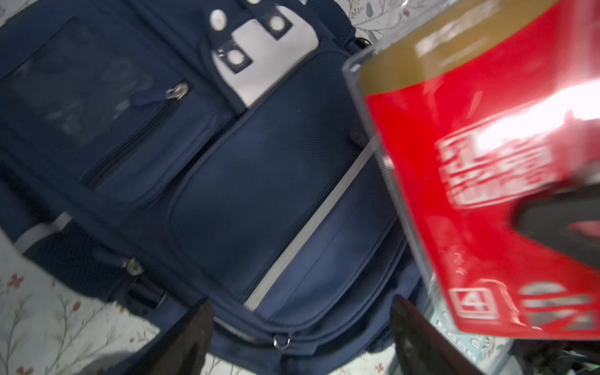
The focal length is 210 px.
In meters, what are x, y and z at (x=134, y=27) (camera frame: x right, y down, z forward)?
(-0.137, -0.123, 0.173)

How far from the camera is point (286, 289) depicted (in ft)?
0.566

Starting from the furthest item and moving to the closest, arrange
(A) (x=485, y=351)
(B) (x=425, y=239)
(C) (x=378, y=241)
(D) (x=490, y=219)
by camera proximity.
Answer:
(A) (x=485, y=351)
(C) (x=378, y=241)
(B) (x=425, y=239)
(D) (x=490, y=219)

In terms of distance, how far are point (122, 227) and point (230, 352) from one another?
13.0 cm

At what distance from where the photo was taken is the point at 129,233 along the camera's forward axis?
0.536 feet

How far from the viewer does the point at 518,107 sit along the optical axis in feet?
0.280

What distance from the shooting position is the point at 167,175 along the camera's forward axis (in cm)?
16.1

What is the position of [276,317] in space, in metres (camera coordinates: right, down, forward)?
(-0.019, 0.097, 0.167)

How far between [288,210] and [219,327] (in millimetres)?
104

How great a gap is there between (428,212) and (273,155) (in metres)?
0.125

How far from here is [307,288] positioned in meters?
0.177

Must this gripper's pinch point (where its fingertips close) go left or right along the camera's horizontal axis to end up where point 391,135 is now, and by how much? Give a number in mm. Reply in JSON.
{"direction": "right", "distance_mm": 49}

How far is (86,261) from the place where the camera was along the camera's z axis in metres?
0.172

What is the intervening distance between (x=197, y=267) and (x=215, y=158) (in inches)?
3.23

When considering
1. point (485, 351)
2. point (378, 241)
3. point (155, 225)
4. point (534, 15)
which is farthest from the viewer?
point (485, 351)

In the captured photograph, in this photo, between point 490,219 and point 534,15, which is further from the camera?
point 490,219

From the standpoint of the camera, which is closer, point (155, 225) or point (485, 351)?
point (155, 225)

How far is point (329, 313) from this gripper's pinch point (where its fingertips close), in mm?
103

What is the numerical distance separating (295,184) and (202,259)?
95mm

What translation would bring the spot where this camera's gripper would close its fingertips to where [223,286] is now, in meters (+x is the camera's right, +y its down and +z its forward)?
(-0.059, 0.022, 0.070)

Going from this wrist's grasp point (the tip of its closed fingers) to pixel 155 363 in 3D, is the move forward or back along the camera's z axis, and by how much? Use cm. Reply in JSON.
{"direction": "back", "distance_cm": 3.3}

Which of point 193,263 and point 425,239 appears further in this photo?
point 193,263

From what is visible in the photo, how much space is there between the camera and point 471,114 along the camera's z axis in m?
0.092

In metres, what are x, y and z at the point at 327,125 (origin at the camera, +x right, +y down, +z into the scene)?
(0.027, -0.057, 0.206)

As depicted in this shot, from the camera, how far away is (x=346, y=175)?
0.203 m

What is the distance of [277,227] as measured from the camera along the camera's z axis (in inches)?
7.12

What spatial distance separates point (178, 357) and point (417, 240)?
134 millimetres
